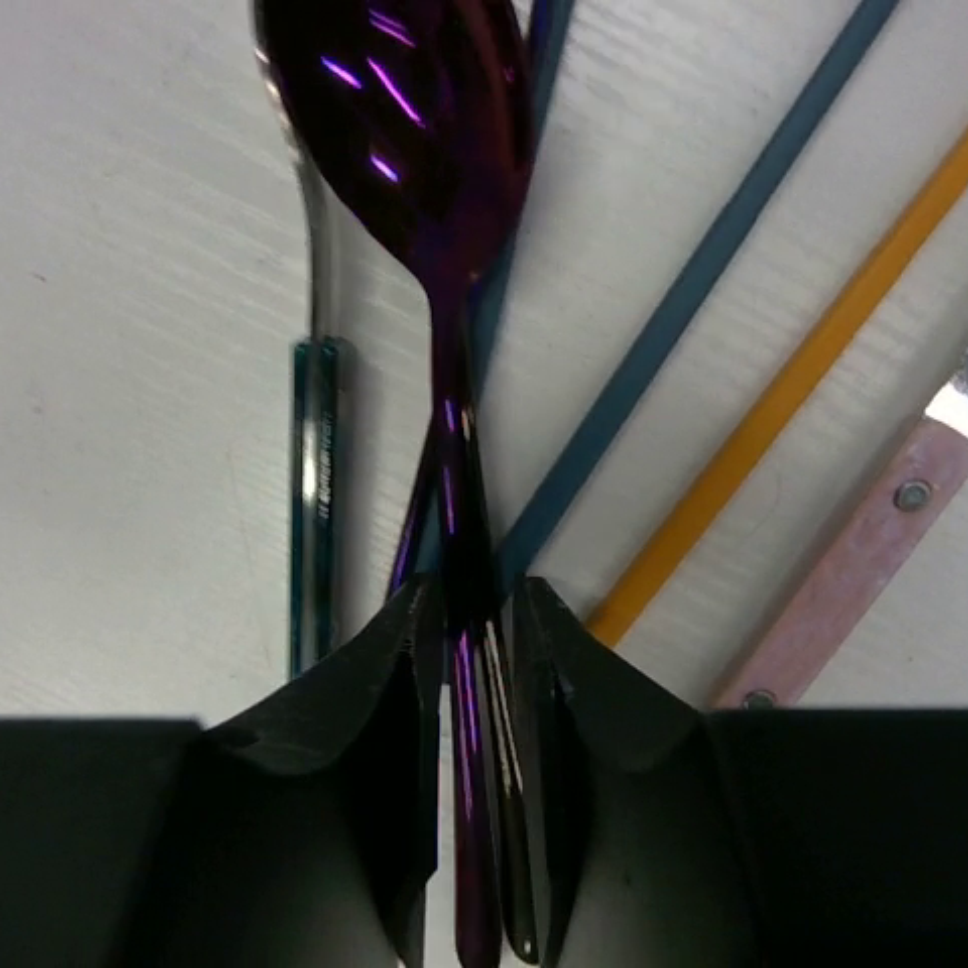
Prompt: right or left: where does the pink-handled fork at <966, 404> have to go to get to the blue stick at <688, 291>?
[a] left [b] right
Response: a

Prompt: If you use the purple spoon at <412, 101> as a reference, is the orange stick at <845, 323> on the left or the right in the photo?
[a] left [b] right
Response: b

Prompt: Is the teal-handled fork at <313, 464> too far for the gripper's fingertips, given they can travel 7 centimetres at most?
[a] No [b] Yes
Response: a

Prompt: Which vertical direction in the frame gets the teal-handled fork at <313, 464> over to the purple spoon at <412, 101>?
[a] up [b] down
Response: a

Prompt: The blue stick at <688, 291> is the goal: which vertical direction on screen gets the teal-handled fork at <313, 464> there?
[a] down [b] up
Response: b

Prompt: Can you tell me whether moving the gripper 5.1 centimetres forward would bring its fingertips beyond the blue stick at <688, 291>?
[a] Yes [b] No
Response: a

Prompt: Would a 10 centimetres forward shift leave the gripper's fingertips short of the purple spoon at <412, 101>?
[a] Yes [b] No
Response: b

